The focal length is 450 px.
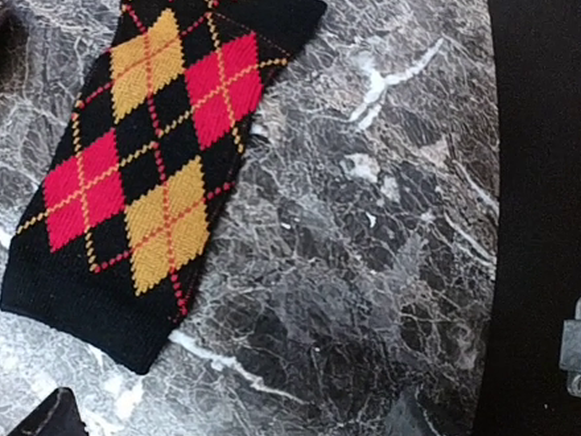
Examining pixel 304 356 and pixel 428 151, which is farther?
pixel 428 151

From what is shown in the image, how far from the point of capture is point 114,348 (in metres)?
0.161

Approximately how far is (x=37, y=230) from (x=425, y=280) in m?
0.162

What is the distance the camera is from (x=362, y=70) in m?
0.199

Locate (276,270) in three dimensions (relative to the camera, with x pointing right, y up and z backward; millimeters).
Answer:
(-5, -21, -178)

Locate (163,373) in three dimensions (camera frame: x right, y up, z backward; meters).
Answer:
(-0.049, -0.061, -0.165)

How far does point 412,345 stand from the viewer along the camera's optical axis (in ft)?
0.582

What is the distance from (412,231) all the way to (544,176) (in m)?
0.060

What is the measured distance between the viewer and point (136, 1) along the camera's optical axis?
7.37 inches

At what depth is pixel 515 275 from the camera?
0.555 ft

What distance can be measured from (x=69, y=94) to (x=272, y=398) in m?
0.158

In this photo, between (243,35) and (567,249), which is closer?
(567,249)

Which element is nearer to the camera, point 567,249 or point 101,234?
point 567,249

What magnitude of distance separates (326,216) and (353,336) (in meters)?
0.049

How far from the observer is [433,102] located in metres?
0.199

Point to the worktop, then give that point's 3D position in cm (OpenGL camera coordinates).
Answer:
(351, 239), at (2.5, -0.9, -18.3)

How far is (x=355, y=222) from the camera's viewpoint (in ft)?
0.605

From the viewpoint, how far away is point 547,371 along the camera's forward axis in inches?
5.26
